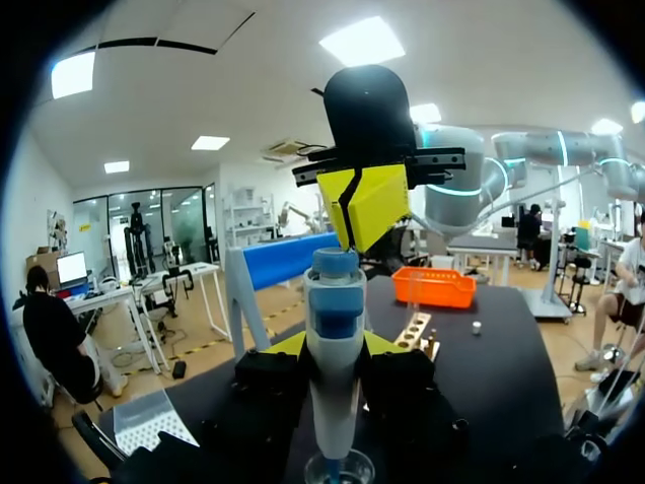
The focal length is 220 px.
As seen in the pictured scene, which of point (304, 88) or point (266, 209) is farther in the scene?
point (266, 209)

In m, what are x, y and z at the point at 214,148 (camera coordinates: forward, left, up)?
(3.397, 2.024, 1.754)

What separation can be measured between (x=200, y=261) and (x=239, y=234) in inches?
72.00

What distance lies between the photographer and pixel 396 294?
0.714 meters

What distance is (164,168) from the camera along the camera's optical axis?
385.5 centimetres

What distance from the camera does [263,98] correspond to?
7.187 feet

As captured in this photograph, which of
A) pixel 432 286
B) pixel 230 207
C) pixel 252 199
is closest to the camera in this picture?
pixel 432 286

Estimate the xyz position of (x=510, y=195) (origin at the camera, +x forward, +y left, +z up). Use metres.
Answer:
(3.529, -4.371, 1.172)

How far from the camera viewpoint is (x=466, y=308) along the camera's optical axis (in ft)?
1.818

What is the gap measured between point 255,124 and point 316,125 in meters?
1.014

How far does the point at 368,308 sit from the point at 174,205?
588.8 cm

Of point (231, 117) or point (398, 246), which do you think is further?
point (231, 117)

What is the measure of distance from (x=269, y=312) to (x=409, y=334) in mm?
2365

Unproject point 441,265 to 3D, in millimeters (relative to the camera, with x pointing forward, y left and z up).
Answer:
(3436, -2133, -403)

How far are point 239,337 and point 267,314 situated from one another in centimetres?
221.6

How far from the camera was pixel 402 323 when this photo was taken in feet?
1.814

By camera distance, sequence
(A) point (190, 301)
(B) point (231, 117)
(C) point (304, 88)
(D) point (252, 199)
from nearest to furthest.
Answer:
(C) point (304, 88) → (B) point (231, 117) → (A) point (190, 301) → (D) point (252, 199)

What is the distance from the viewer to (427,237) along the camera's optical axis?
149.60 inches

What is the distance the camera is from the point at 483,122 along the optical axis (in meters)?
2.455

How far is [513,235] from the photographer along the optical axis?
130.05 inches

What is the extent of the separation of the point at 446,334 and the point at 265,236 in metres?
5.009

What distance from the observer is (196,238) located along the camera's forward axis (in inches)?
207.12
